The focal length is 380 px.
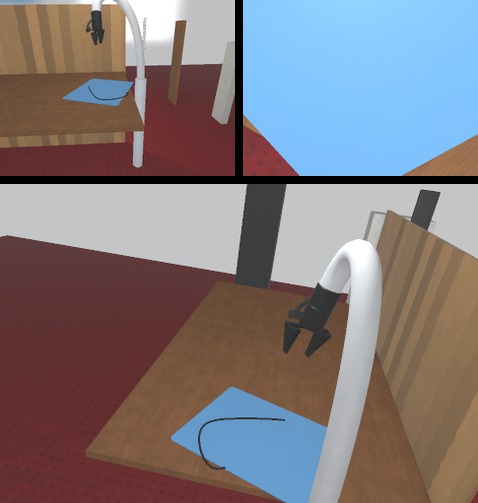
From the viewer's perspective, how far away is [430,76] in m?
0.40

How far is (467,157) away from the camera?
0.43 meters

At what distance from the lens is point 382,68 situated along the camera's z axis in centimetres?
39.8

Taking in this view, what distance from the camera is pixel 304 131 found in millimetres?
433

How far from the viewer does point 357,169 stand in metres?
0.45
